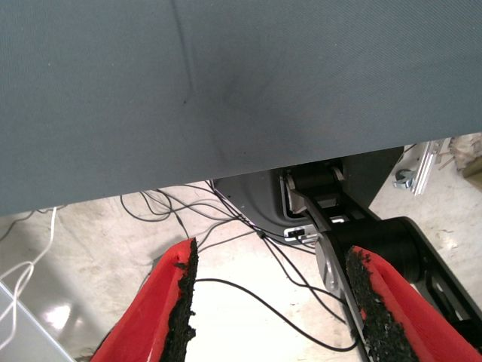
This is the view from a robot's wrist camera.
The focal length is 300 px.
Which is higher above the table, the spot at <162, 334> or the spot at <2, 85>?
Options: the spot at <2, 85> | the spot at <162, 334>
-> the spot at <162, 334>
